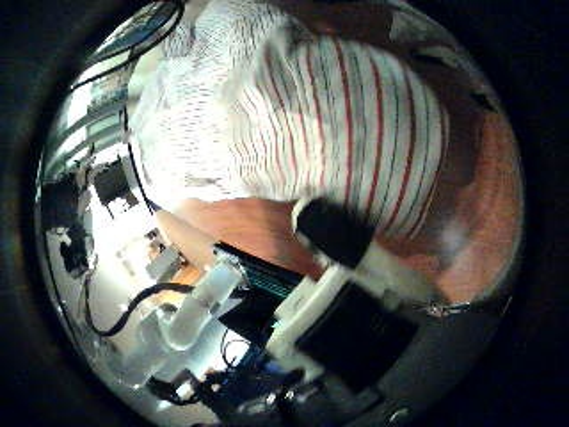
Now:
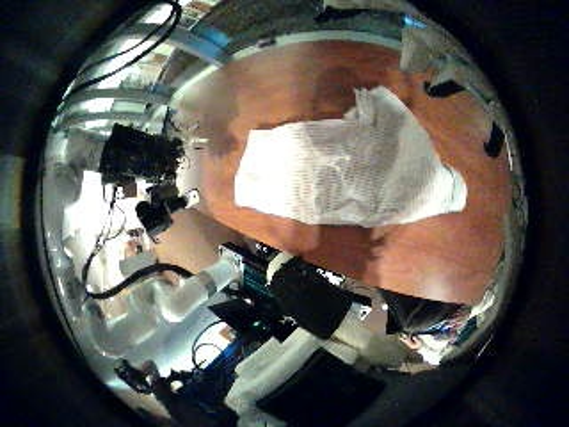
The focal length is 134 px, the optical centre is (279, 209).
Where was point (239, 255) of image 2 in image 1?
[235, 256]
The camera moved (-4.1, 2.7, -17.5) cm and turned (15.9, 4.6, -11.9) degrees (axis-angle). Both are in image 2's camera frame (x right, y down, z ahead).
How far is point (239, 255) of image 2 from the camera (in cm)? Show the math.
In image 1: (235, 256)
Lens distortion: small
Without the rotation = (235, 256) rotated by (-15.9, -4.6, 11.9) degrees = (200, 292)
Disparity in x = 200 - 239 = -39 px
Pixels from centre = 200 - 279 = -79 px
Depth = (focal length * move right - pixels from centre * move ahead) / disparity = (134 * (-4.1) - (-79) * (-17.5)) / (-39) = (-549.4 - 1382.5) / (-39) = -1931.9 / (-39) = 49.5 cm
